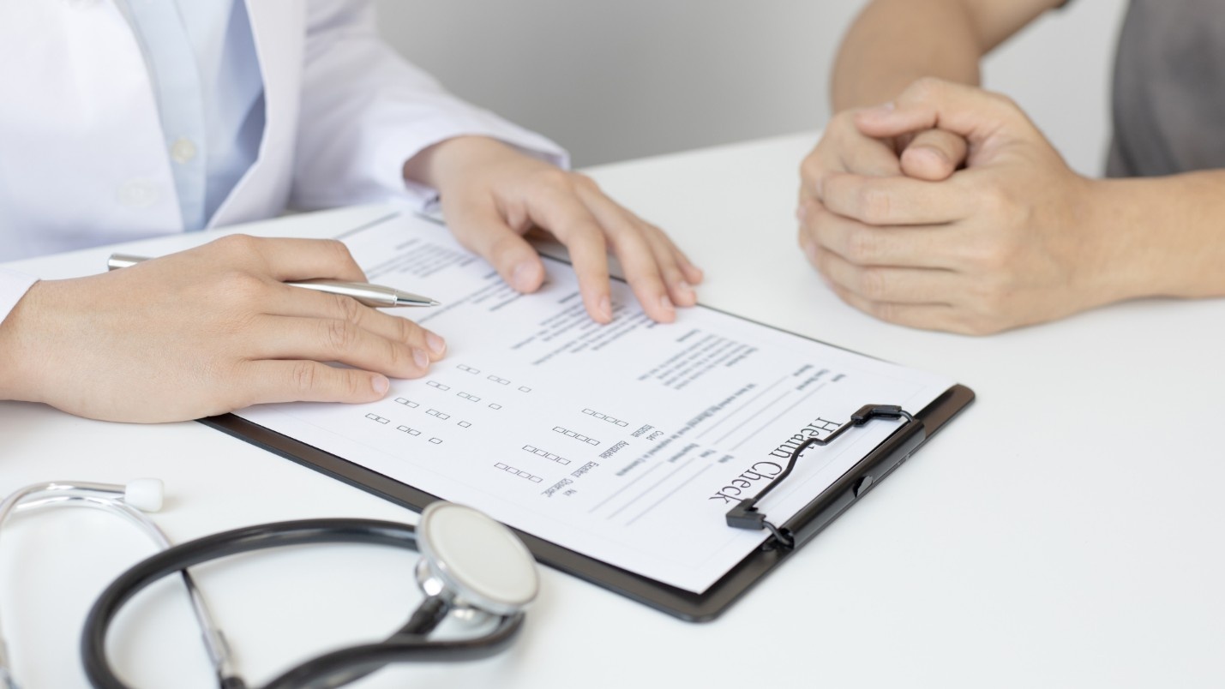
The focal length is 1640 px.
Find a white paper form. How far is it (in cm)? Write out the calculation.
Pixel: (600, 411)
Edge pixels: (243, 411), (875, 446)
Span in pixels = √((875 - 243)² + (446 - 411)²) = 633 px
Actual span ≈ 24.0 cm
Distance from the camera = focal length · actual span / span in pixels = 1640 · 24.0 / 633 = 62.2 cm
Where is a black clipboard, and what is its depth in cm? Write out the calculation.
Pixel: (616, 574)
Edge pixels: (206, 421), (935, 434)
Span in pixels = √((935 - 206)² + (434 - 421)²) = 729 px
Actual span ≈ 25.2 cm
Distance from the camera = focal length · actual span / span in pixels = 1640 · 25.2 / 729 = 56.7 cm
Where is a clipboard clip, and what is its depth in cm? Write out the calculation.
Pixel: (748, 505)
Edge pixels: (731, 526), (893, 404)
Span in pixels = √((893 - 731)² + (526 - 404)²) = 203 px
Actual span ≈ 6.8 cm
Distance from the camera = focal length · actual span / span in pixels = 1640 · 6.8 / 203 = 54.9 cm
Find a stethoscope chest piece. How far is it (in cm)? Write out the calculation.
Pixel: (473, 560)
Edge pixels: (418, 522), (531, 600)
Span in pixels = √((531 - 418)² + (600 - 522)²) = 137 px
Actual span ≈ 4.2 cm
Distance from the camera = focal length · actual span / span in pixels = 1640 · 4.2 / 137 = 50.3 cm
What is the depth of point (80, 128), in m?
0.760
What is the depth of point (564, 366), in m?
0.658
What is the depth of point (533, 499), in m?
0.568
